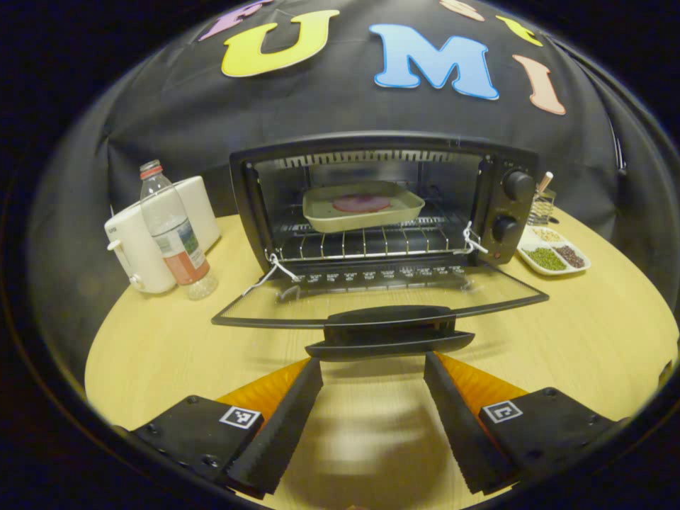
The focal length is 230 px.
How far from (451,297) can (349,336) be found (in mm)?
173

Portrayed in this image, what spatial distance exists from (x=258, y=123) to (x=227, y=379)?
572 mm

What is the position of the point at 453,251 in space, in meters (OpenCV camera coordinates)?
(0.157, -0.007, 0.286)

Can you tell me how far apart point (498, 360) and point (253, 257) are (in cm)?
40.7

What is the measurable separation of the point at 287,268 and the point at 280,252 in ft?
0.088

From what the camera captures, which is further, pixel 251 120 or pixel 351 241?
pixel 251 120

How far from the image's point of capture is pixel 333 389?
0.173 m

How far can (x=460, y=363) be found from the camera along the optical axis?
0.111 m

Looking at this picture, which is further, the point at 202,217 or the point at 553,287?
the point at 202,217

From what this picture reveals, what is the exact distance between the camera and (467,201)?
25.3 centimetres

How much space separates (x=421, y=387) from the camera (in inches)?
6.31

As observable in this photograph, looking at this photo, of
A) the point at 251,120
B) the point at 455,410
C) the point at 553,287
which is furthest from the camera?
the point at 251,120

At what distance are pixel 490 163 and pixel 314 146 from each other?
0.192 m

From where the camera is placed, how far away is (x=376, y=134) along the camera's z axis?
0.613 feet

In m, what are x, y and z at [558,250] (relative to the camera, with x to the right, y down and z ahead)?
(0.410, -0.013, 0.279)

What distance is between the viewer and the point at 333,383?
178 mm

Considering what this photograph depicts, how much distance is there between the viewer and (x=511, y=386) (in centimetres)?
7.0

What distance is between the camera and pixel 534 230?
348 millimetres

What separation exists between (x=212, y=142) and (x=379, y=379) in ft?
2.141

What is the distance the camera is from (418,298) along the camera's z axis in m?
0.263

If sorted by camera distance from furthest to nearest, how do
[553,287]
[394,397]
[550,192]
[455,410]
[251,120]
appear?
[251,120] > [550,192] > [553,287] > [394,397] > [455,410]

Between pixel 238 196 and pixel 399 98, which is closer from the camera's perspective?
pixel 238 196

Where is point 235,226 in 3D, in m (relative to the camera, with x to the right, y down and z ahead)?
(-0.267, -0.082, 0.530)
